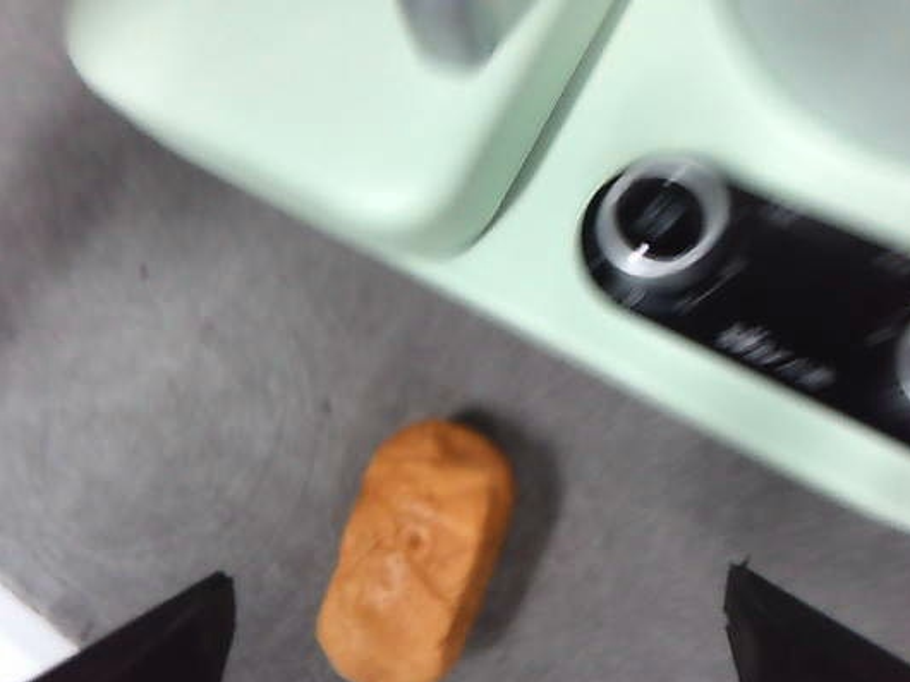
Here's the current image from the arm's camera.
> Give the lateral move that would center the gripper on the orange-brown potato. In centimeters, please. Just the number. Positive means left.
1.8
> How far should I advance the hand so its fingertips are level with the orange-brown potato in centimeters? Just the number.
11.3
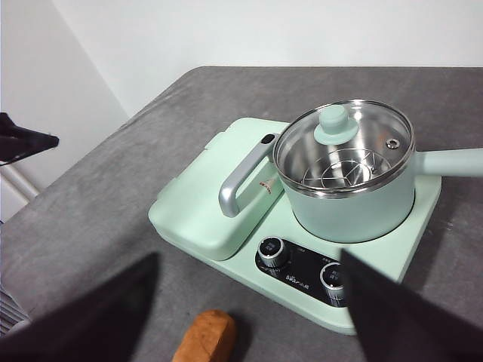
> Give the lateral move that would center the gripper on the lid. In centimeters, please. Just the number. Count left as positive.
-11.1
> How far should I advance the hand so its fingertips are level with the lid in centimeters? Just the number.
26.2
